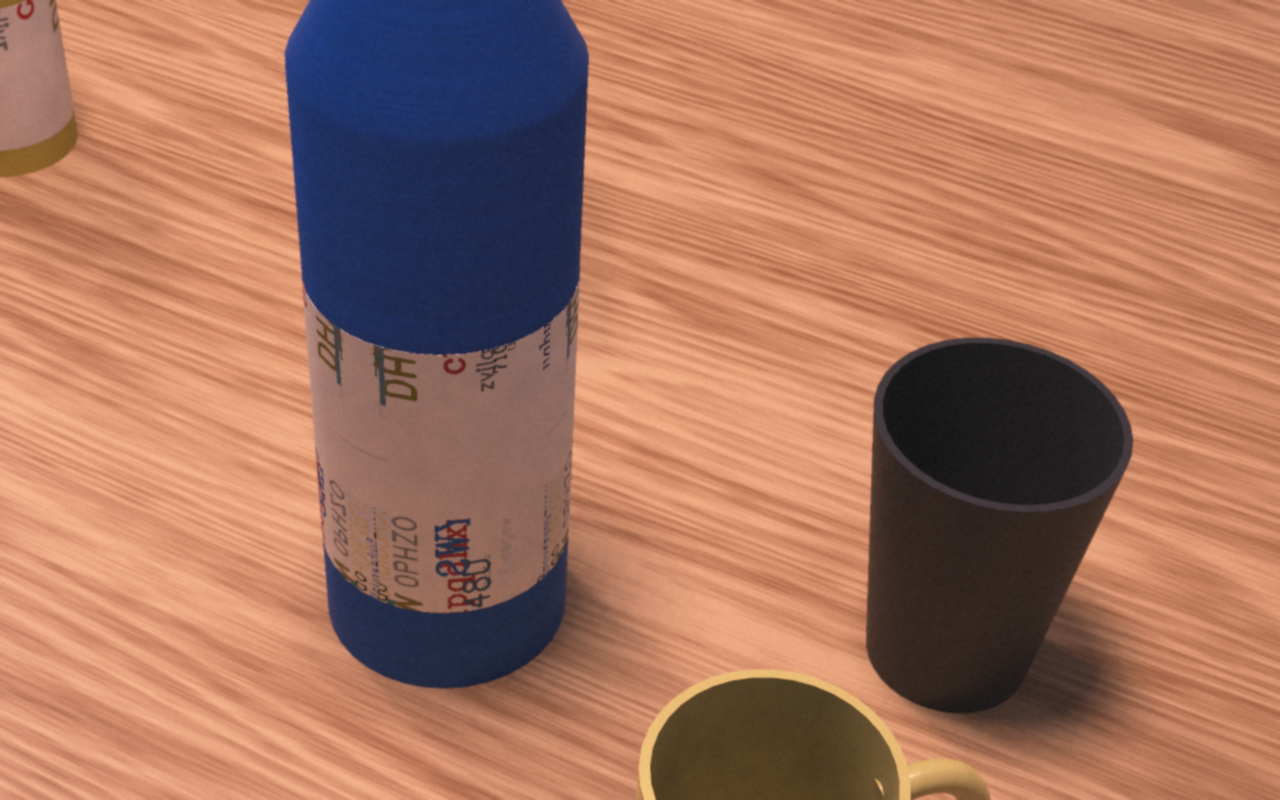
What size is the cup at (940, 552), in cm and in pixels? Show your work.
Physical size ≈ 13.2 cm
Opposite edges: (880, 677), (1040, 348)
Size in the image = sqrt((1040 - 880)^2 + (677 - 348)^2) = 366 px
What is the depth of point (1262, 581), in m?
0.735
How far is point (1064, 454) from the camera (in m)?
0.661
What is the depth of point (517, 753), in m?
0.654
